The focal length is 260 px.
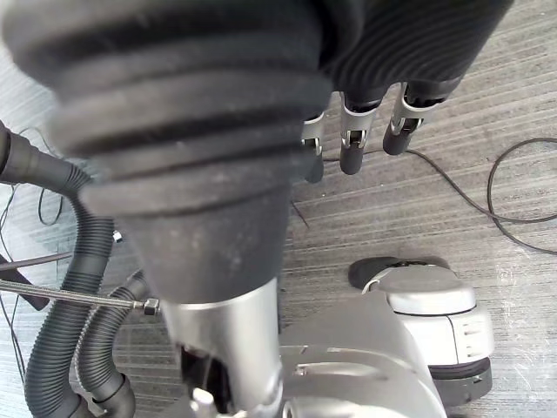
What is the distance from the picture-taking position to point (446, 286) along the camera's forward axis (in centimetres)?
22.3

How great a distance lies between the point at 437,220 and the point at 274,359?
0.591 meters

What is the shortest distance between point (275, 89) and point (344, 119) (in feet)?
0.341

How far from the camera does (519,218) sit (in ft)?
1.646

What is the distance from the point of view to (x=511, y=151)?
516 millimetres

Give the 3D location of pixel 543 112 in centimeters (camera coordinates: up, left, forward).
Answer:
(20.5, -52.5, 50.3)

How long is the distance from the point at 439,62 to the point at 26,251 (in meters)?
1.429

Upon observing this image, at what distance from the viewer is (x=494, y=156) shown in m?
0.525

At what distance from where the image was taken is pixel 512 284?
495 mm

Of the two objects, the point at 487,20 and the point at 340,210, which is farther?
the point at 340,210

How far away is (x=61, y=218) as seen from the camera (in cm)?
98.1

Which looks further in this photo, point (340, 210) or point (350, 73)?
point (340, 210)

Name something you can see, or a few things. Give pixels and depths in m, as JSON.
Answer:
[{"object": "grey carpet", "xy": [487, 97], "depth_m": 0.540}]

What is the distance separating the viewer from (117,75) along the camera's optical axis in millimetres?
38

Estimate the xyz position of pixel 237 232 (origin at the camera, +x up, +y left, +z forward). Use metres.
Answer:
(-0.003, 0.007, 0.049)

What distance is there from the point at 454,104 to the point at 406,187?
0.199 metres

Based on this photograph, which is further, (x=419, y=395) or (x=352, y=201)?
(x=352, y=201)

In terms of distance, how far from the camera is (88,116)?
0.128ft
